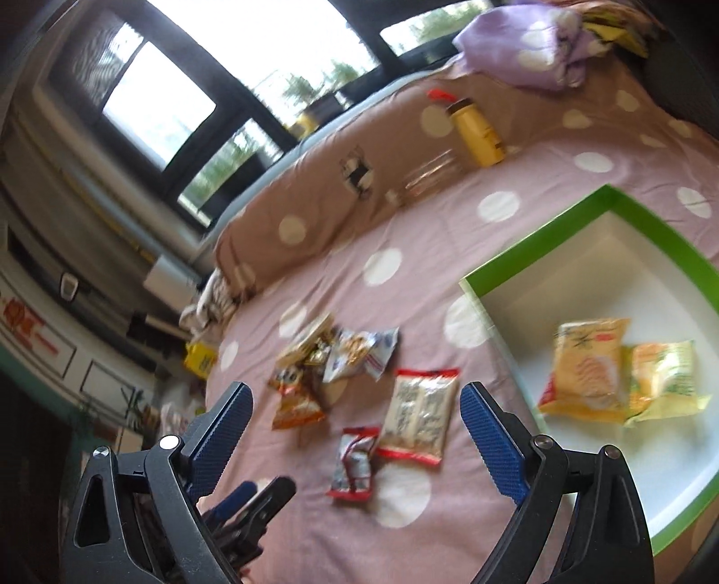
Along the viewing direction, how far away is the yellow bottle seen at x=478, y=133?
roughly 413 mm
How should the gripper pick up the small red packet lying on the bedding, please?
Please close the jaws gently around its sides so the wrapper doesn't tear and the contents aren't crushed.
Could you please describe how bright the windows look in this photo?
The windows look very bright and partly washed out, while the left side of the room is much darker.
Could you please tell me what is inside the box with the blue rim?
The box's rim is actually green, and it holds two yellowish snack packets.
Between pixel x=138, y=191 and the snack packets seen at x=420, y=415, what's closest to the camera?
the snack packets seen at x=420, y=415
